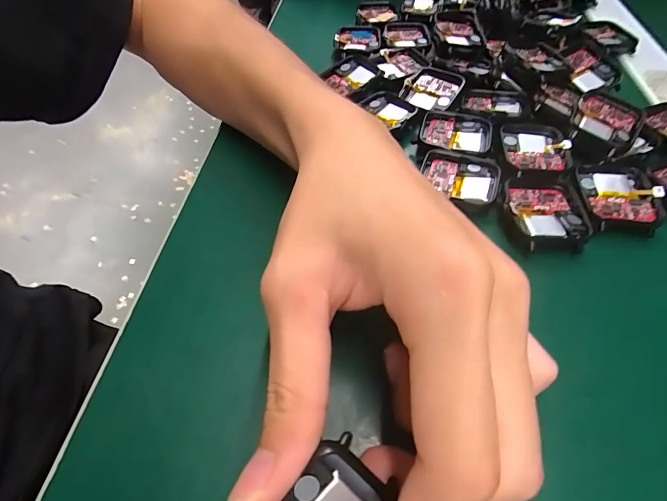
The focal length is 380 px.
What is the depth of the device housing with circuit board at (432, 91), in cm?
26.0
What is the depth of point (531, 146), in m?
0.220
